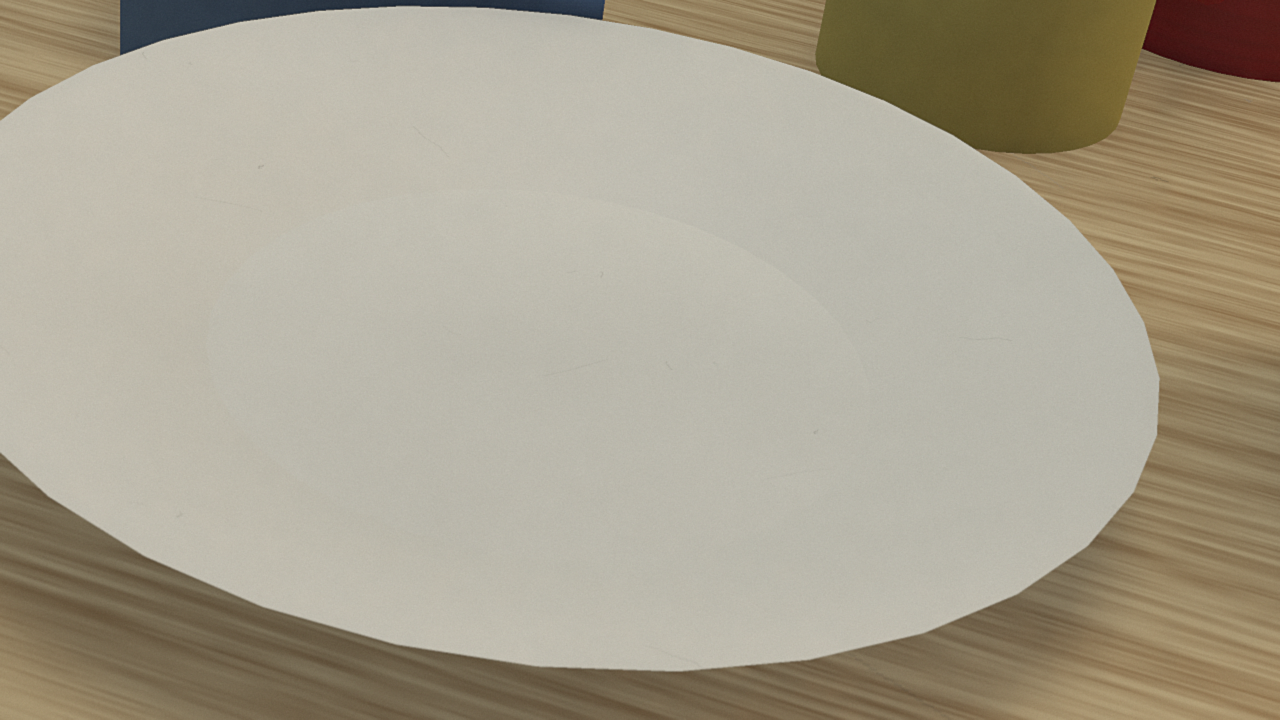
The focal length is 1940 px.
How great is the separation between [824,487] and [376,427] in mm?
58

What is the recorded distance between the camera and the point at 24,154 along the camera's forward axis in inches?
10.53

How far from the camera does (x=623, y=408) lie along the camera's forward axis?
0.26 metres

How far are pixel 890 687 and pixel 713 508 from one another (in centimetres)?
3.3

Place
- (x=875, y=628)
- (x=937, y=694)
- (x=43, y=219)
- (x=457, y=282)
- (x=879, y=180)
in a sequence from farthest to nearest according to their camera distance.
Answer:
(x=879, y=180), (x=457, y=282), (x=43, y=219), (x=937, y=694), (x=875, y=628)

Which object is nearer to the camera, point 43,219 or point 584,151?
point 43,219

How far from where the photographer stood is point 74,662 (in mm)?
212

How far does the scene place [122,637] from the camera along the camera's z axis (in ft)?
0.71

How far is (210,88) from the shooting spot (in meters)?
0.30

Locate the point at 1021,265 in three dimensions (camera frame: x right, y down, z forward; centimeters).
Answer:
(5.6, -1.4, 28.4)

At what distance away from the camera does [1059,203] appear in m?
0.34

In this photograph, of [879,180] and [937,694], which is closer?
[937,694]

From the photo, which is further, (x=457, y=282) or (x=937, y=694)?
(x=457, y=282)

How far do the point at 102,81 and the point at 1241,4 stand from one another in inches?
8.96

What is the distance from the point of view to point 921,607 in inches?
8.25

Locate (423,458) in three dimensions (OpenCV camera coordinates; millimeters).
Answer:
(-27, 12, 245)

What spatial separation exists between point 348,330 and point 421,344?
0.01 meters

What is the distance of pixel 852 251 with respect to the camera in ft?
0.97

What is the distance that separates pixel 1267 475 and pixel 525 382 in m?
0.11

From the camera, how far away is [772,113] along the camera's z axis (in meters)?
0.32

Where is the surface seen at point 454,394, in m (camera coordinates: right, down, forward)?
(-0.025, 0.005, 0.257)

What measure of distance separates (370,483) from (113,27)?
0.14m

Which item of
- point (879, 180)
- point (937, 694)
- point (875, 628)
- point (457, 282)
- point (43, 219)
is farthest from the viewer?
point (879, 180)
